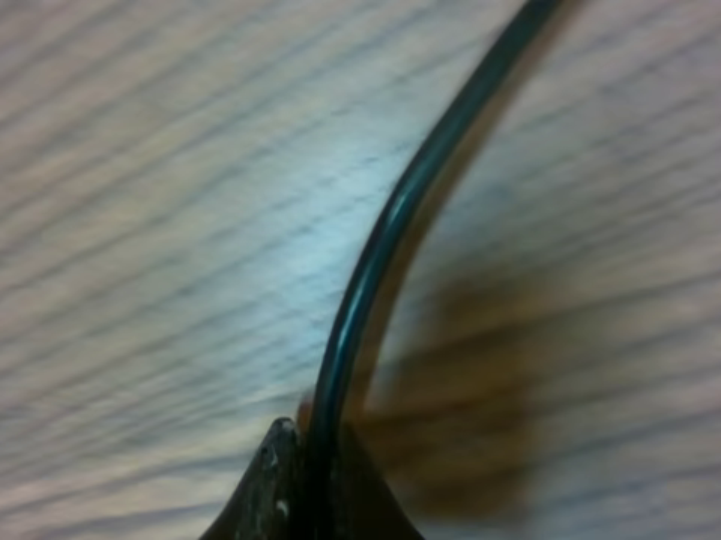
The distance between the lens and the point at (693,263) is 9.8 cm.
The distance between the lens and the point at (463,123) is 10.1 cm.
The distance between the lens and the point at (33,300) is 11.3 cm.
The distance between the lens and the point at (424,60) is 10.3 cm.
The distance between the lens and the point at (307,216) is 10.6 cm.
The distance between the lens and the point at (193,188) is 10.9 cm.
